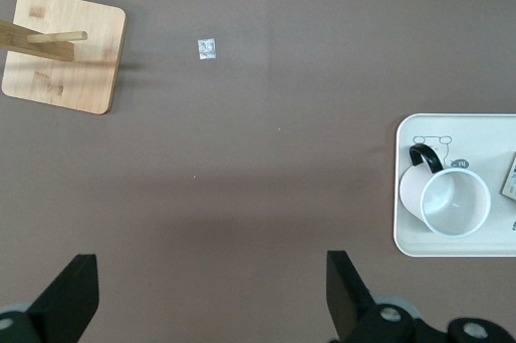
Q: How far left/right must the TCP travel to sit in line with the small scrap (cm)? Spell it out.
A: four centimetres to the left
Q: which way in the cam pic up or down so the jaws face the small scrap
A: up
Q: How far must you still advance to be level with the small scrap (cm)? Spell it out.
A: forty-three centimetres
